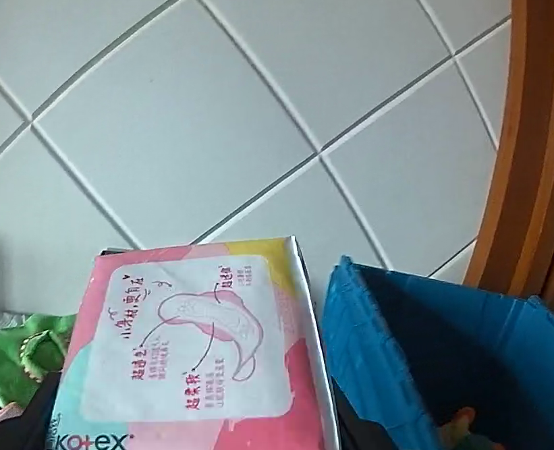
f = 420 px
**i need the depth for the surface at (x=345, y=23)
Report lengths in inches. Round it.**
31 in

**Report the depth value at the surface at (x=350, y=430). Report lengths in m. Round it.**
0.09 m

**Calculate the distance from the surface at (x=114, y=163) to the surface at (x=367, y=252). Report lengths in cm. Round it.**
58 cm

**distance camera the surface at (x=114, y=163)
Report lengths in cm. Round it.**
77 cm

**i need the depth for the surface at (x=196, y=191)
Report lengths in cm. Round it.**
83 cm

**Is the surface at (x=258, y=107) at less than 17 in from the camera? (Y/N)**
N

